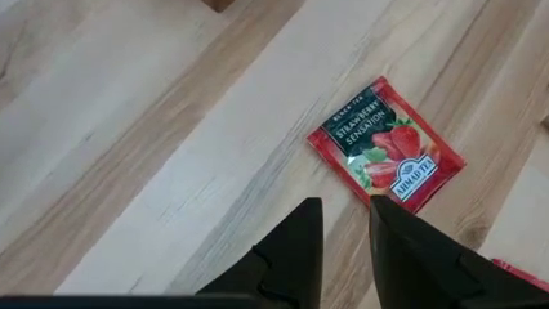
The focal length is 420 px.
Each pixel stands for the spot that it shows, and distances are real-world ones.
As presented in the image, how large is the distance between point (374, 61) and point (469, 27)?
0.251 ft

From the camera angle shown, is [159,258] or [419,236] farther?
[159,258]

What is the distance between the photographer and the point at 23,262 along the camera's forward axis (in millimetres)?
220

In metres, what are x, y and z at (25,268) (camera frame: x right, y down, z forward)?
(-0.124, 0.057, 0.219)

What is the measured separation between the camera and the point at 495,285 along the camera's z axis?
0.06 metres

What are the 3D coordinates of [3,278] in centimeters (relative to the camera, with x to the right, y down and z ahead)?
(-13.3, 6.1, 21.8)

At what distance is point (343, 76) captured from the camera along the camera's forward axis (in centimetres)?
25.9

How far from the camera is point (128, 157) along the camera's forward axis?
9.33 inches

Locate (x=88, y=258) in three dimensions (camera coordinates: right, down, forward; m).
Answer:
(-0.094, 0.053, 0.222)

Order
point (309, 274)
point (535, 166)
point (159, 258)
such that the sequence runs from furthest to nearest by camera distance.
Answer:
point (535, 166)
point (159, 258)
point (309, 274)

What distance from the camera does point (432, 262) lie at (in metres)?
0.07

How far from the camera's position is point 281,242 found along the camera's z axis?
79 mm

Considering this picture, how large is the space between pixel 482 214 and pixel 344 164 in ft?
0.29

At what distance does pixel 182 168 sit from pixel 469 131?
0.18 meters

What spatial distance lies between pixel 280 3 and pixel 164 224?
0.15 meters

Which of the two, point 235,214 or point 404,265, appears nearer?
point 404,265

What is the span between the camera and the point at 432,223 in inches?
9.40

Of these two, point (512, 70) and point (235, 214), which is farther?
point (512, 70)

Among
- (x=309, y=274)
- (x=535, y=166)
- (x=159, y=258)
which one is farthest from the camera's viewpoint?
(x=535, y=166)

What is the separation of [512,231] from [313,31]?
0.17 metres

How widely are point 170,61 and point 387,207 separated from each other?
0.19 m

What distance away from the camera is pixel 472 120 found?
0.844ft

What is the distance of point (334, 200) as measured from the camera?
23.8 cm
